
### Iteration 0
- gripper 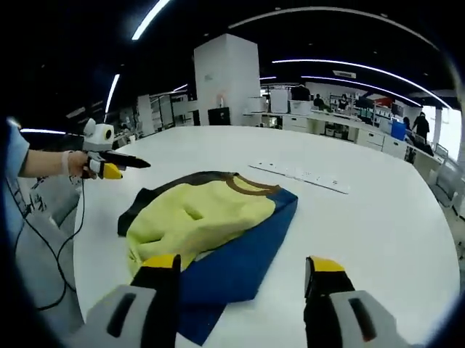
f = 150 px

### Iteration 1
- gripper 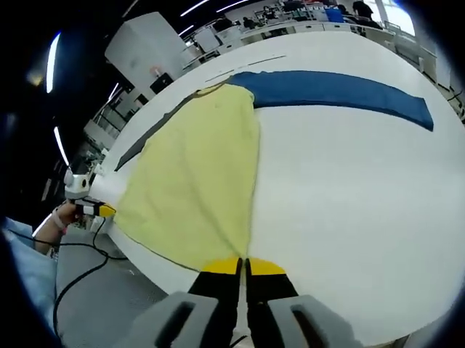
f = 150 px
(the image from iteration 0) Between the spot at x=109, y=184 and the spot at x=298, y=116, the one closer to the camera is the spot at x=109, y=184.

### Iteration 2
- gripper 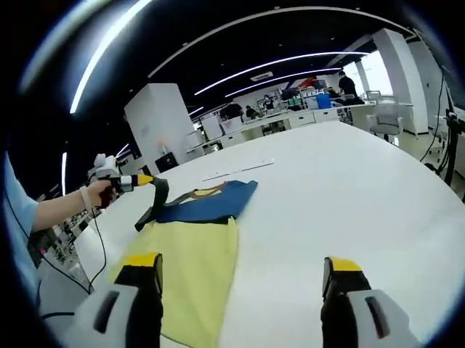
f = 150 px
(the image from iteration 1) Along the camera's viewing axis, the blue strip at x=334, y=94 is 15.9 centimeters out.
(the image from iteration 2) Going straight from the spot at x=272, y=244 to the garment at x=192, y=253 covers 13.8 centimeters.
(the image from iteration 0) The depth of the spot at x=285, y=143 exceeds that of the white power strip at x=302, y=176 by 26.7 centimeters.
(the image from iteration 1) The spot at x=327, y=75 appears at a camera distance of 18.7 centimeters.
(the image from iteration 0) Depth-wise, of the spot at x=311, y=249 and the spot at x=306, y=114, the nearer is the spot at x=311, y=249.
